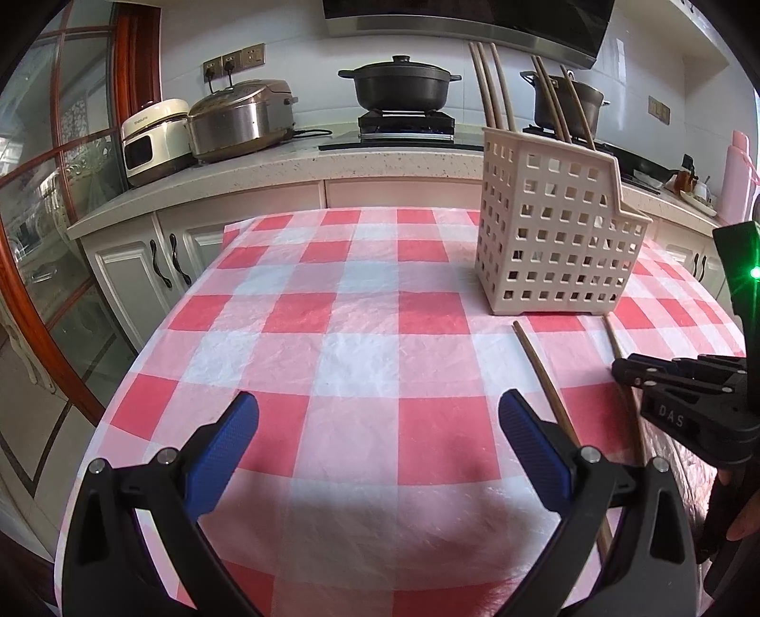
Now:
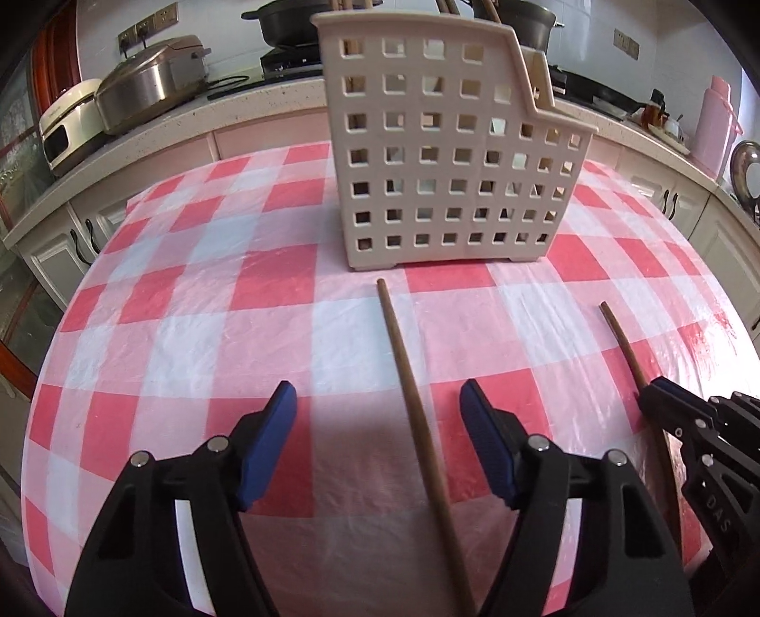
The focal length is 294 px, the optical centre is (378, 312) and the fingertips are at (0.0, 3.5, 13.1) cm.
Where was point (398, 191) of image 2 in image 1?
[538, 260]
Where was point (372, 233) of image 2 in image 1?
[515, 287]
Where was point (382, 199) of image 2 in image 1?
[527, 264]
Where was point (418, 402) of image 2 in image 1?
[558, 400]
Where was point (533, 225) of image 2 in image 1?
[609, 288]
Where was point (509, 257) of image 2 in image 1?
[591, 311]
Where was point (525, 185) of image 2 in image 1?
[608, 260]
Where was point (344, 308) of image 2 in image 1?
[494, 340]
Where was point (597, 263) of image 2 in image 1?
[646, 317]
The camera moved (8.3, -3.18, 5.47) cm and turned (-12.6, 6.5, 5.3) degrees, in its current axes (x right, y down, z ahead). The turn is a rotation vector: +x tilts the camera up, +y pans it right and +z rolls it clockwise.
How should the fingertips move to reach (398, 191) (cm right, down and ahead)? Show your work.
Match in image 1: (538, 260)
Lens distortion: too large to triangulate
Estimated depth ≈ 14.2 cm
Right of the camera ≈ 1.0 cm
Down from the camera ≈ -6.2 cm
From the fingertips = (right, down, depth) - fingertips = (1.0, -6.2, 14.2) - (0.0, 3.5, 13.1) = (1.0, -9.7, 1.1) cm
Between the fingers? no
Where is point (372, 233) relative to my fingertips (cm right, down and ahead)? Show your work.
Match in image 1: (515, 287)
Lens distortion: too large to triangulate
Estimated depth ≈ 16.0 cm
Right of the camera = (x - centre x) × depth / focal length = (372 - 378) × 16.0 / 294 = -0.3 cm
Down from the camera = (y - centre y) × depth / focal length = (233 - 312) × 16.0 / 294 = -4.3 cm
From the fingertips = (right, down, depth) - fingertips = (-0.3, -4.3, 16.0) - (0.0, 3.5, 13.1) = (-0.3, -7.8, 2.9) cm
Between the fingers? no
